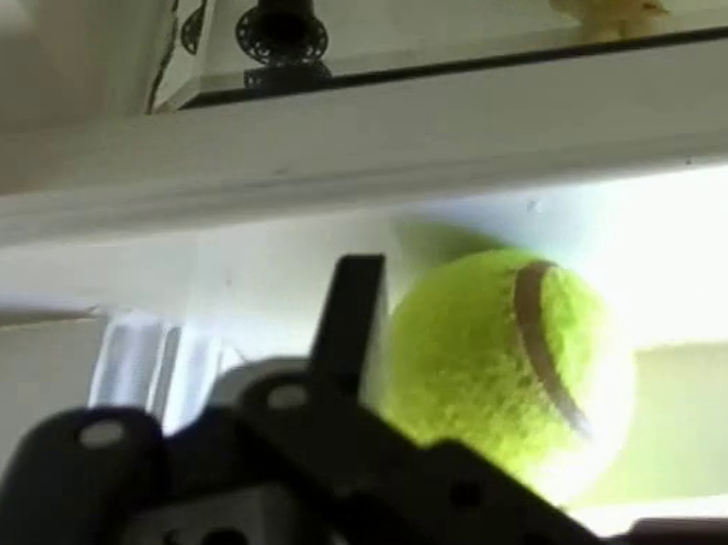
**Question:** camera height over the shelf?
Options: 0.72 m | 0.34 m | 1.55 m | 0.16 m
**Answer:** 0.16 m

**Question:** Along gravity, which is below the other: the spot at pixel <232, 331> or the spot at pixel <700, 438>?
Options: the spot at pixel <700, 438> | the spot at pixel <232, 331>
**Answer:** the spot at pixel <232, 331>

